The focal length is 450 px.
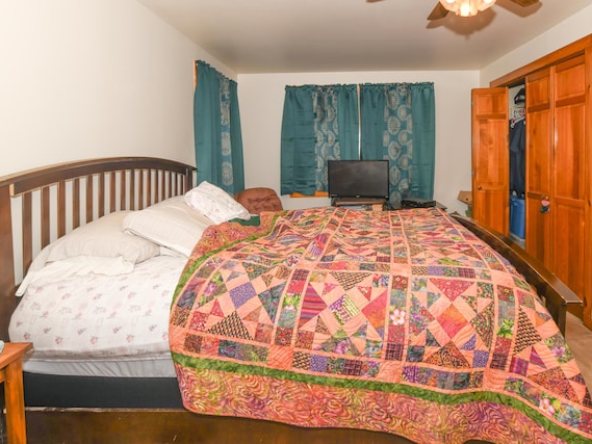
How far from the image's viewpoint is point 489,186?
4.85 meters

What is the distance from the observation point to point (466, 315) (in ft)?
5.02

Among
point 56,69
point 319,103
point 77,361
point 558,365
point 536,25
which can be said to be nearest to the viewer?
point 558,365

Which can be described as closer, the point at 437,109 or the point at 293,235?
the point at 293,235

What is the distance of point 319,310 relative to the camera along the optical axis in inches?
63.0

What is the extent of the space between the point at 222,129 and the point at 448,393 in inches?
147

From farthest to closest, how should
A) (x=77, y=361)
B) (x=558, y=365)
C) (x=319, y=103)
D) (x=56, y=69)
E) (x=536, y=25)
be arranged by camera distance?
(x=319, y=103) → (x=536, y=25) → (x=56, y=69) → (x=77, y=361) → (x=558, y=365)

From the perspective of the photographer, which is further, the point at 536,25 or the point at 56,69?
the point at 536,25

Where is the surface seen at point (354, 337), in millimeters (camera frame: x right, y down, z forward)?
(201, 400, 1555)

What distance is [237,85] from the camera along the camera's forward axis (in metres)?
5.59

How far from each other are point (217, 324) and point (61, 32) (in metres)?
1.70

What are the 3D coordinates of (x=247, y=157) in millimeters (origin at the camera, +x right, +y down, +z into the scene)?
(-635, -837, 5796)

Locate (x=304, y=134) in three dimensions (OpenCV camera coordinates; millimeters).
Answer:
(103, -1097, 5621)

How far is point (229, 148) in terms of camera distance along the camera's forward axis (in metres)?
4.72

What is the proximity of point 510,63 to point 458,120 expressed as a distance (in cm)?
110

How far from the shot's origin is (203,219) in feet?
8.68

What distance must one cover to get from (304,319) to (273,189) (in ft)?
13.7

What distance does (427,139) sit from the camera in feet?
18.2

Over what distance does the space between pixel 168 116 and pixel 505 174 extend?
3.49 meters

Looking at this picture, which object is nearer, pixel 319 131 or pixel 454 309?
pixel 454 309

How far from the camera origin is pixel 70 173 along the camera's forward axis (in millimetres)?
2107

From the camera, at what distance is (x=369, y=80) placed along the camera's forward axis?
562 cm

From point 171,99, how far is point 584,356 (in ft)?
11.3
